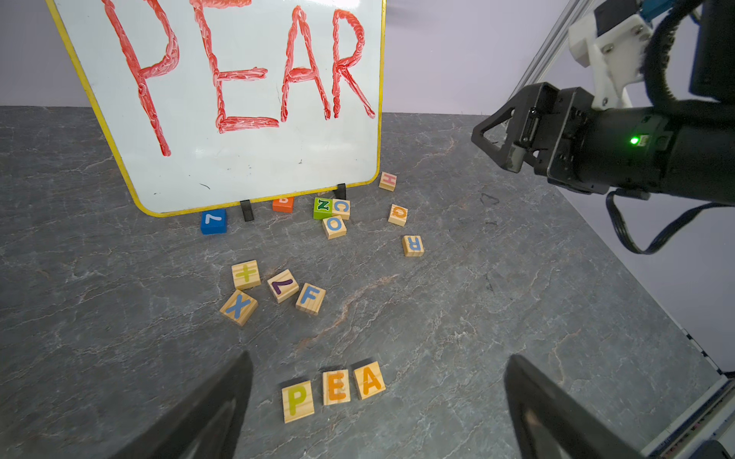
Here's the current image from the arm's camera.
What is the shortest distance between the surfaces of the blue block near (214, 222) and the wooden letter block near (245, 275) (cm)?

6.0 centimeters

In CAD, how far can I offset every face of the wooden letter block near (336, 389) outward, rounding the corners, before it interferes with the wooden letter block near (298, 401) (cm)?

1.3 centimeters

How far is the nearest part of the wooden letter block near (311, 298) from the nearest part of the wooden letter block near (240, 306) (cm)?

4.9 centimeters

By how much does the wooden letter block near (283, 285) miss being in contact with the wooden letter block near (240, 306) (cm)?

2.2 centimeters

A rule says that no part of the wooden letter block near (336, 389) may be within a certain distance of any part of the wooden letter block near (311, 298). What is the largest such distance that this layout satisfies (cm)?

6.6 centimeters

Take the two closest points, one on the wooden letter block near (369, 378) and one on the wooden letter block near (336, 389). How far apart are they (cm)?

0.8 centimeters

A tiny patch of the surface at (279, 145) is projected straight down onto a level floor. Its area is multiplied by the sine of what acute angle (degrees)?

26°

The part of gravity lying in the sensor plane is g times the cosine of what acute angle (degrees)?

52°

